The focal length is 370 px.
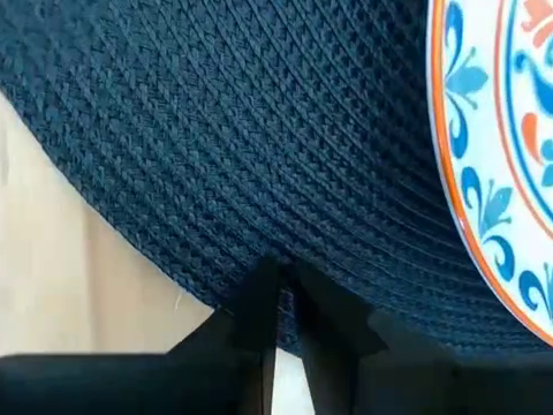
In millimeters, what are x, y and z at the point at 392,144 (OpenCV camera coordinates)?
(31, -17, 104)

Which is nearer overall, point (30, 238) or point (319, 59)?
point (30, 238)

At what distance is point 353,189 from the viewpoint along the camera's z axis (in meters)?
0.10

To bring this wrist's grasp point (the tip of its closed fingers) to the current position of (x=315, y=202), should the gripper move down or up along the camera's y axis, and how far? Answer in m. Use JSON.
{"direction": "up", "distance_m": 0.022}

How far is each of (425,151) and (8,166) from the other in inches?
3.98

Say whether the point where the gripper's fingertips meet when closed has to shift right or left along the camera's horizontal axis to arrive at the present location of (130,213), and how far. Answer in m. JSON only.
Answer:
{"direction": "left", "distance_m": 0.036}

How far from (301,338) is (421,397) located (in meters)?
0.05

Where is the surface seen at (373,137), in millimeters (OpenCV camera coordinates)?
(26, -19, 102)

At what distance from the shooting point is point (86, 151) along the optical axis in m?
0.08

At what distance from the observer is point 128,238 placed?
83 millimetres

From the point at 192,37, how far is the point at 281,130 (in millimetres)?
30

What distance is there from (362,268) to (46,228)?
80 millimetres

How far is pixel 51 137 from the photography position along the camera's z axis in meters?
0.08

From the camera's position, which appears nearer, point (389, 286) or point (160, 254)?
point (160, 254)

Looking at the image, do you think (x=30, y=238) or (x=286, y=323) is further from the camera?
(x=286, y=323)

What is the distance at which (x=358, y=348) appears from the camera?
0.198 ft

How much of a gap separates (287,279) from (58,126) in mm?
66

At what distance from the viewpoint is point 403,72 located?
101mm

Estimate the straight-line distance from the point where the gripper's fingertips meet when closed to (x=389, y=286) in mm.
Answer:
31

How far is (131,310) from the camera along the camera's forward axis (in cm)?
8.2

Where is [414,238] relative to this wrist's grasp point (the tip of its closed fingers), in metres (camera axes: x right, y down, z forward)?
(0.038, -0.011, 0.002)

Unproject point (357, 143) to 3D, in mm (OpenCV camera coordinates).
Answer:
(21, -17, 101)

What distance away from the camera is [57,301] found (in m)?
0.08

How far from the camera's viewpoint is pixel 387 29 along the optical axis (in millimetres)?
98

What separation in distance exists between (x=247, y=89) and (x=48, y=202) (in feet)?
0.17
